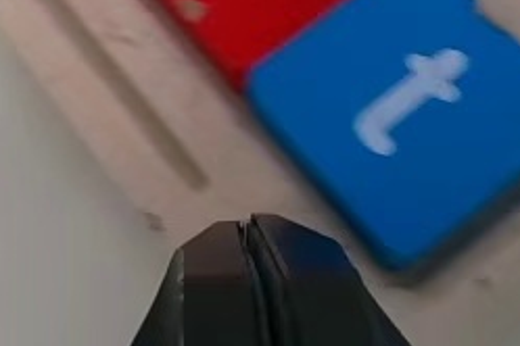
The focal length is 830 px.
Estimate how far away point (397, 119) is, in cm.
10.8
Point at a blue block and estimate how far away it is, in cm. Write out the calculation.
Position in the image: (414, 111)
Edge pixels: (335, 8), (494, 202)
Span in the image = √((494 - 335)² + (202 - 8)²) = 251 px
True span ≈ 3.3 cm
Distance from the camera = focal length × true span / span in the image = 830 × 3.3 / 251 = 10.9 cm
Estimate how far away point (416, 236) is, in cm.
10.4
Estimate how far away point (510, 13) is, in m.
0.12
